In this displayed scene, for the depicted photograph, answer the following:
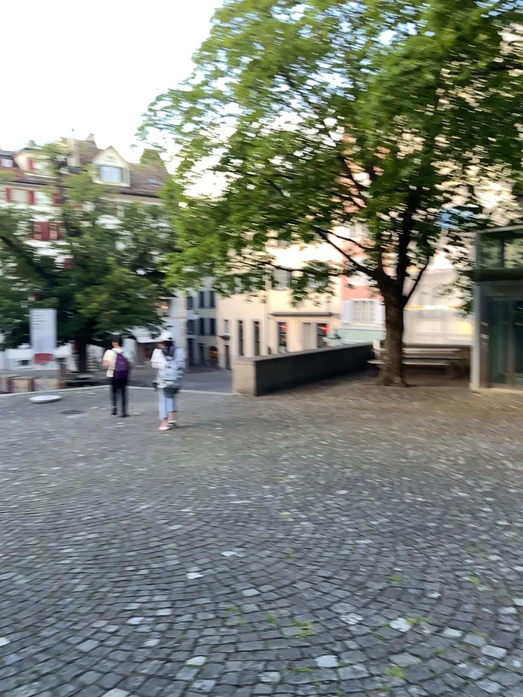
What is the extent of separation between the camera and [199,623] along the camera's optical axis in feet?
8.92

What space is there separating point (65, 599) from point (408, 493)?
2.79 m

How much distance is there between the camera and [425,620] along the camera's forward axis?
8.65ft

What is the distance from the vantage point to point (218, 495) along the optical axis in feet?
16.3

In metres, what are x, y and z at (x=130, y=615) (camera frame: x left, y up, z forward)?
(0.63, -1.34, 2.84)

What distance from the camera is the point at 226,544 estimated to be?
148 inches

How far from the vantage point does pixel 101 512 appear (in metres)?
4.65

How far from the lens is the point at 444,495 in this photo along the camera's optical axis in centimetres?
459

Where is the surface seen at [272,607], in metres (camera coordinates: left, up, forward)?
(-0.06, -1.30, 2.84)

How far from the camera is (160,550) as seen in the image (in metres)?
3.73

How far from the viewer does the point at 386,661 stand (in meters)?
2.34

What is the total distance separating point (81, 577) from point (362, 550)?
1.66 meters

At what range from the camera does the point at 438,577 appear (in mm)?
3092

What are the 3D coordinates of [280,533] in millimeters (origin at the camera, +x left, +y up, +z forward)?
(-136, -1302, 3939)
